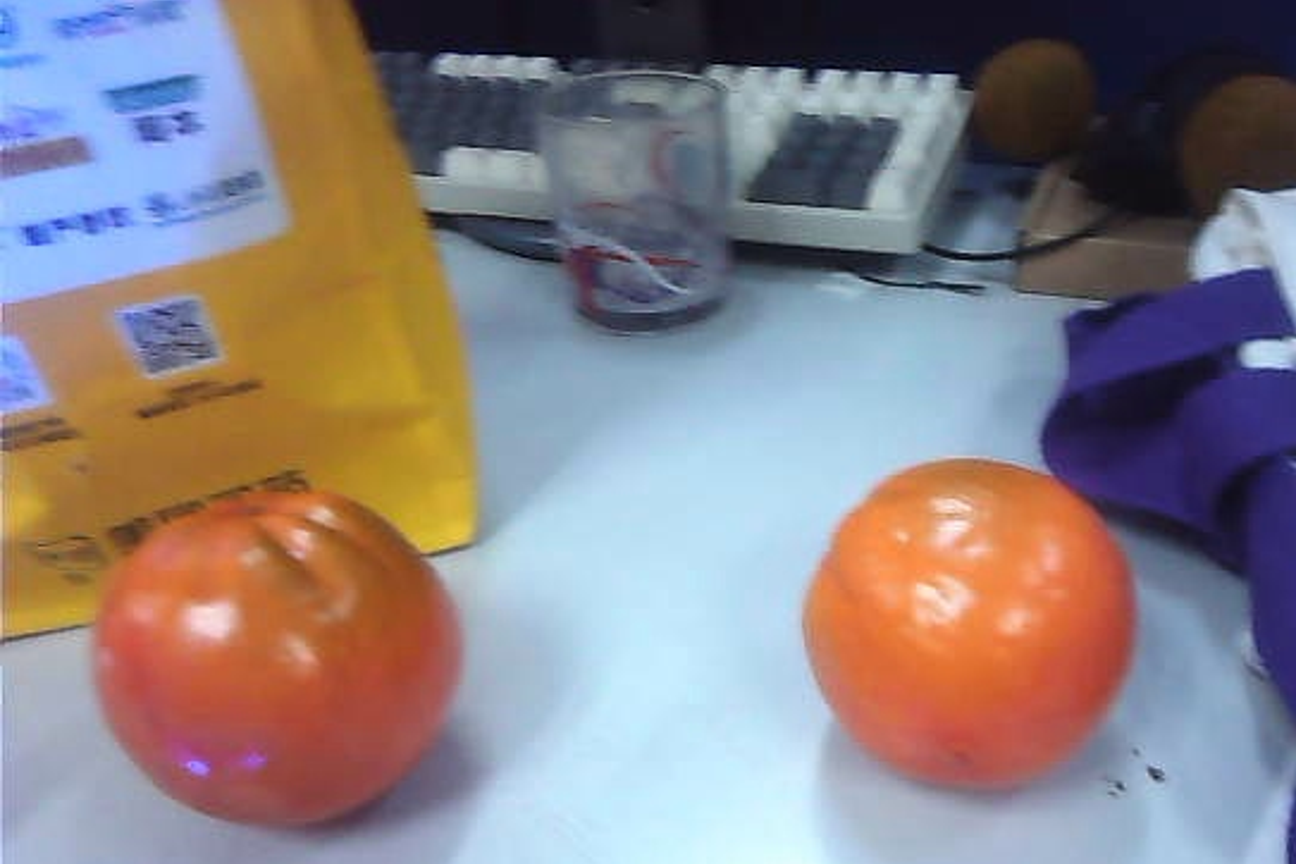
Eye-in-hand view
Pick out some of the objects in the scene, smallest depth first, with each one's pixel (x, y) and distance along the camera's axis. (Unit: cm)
1. orange tomato: [261, 657], 22.4 cm
2. orange tomato: [970, 621], 22.5 cm
3. clear glass cup: [636, 163], 43.2 cm
4. brown cardboard box: [1132, 254], 47.3 cm
5. white keyboard: [831, 158], 51.2 cm

